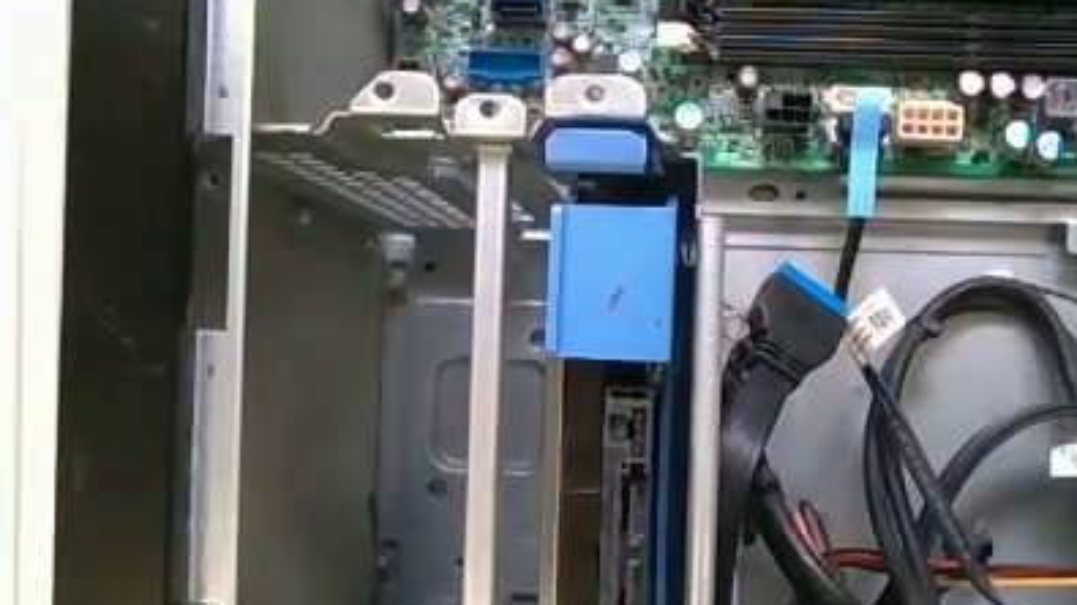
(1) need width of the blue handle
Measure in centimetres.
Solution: about 2.1 cm
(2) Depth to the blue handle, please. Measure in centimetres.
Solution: about 18.5 cm
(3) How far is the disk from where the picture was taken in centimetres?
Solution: about 19.0 cm
